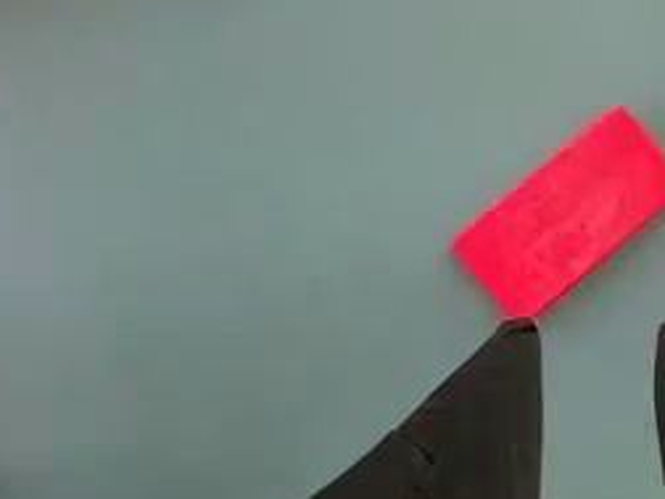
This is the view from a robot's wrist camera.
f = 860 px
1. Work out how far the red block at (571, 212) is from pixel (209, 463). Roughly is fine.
About 12 centimetres.
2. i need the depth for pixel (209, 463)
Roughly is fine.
About 24 centimetres.
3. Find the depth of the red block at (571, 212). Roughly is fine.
About 22 centimetres.
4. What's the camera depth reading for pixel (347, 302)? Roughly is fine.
About 24 centimetres.
